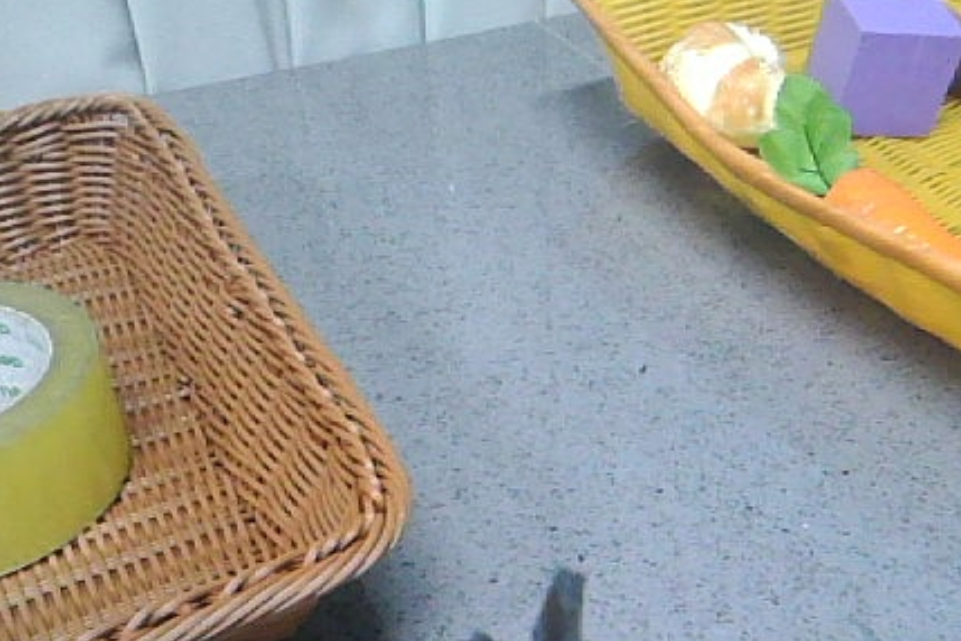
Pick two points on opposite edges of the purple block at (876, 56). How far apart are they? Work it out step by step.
True span ≈ 7.6 cm
Edges: (816, 39), (950, 78)
Span in pixels = √((950 - 816)² + (78 - 39)²) = 140 px
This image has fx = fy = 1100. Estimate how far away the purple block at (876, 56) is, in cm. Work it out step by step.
Depth = focal length × true span / span in pixels = 1100 × 7.6 / 140 = 59.7 cm
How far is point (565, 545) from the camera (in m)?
0.398
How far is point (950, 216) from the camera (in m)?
0.558
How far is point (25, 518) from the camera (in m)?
0.360
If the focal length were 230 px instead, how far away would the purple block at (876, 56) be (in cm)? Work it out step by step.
Depth = focal length × true span / span in pixels = 230 × 7.6 / 140 = 12.5 cm
